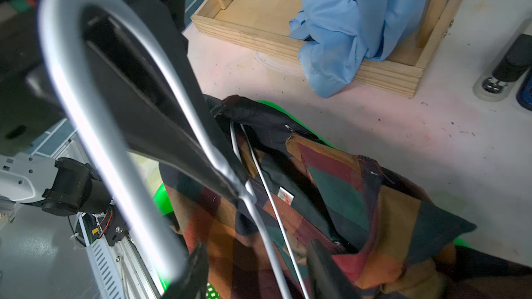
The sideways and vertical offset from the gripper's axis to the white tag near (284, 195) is 0.034 meters to the right and 0.080 meters down.
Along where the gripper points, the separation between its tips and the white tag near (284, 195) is 0.119 meters.
